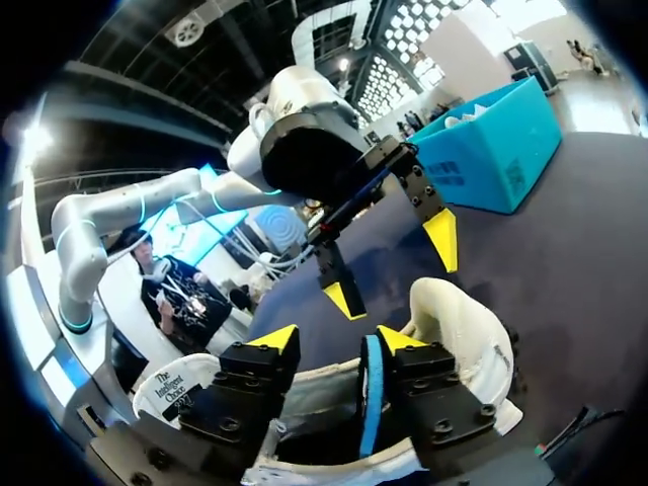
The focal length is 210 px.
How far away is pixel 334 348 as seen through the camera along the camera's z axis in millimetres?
282

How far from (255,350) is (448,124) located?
0.62m

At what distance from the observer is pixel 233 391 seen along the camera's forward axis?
6.1 cm

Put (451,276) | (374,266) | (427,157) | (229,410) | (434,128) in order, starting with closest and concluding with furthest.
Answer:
(229,410) < (451,276) < (427,157) < (374,266) < (434,128)

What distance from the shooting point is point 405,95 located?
5.45m

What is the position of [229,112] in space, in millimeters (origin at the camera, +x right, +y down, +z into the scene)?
(-3255, -4063, 4800)

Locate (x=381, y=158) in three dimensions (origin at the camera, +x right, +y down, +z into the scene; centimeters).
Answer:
(3.3, -6.9, 15.0)

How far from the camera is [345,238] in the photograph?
693 millimetres

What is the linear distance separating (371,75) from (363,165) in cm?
836.3

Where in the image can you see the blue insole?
(373, 398)

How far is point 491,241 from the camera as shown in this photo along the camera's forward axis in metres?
0.23

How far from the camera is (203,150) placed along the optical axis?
16.551 feet

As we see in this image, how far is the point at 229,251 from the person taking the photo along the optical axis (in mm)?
4257

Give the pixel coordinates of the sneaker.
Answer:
(462, 340)

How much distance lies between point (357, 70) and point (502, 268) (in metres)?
8.37

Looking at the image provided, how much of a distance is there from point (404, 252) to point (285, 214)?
2968 mm

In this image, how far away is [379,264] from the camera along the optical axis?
39.9 cm

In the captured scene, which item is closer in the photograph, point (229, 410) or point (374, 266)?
point (229, 410)
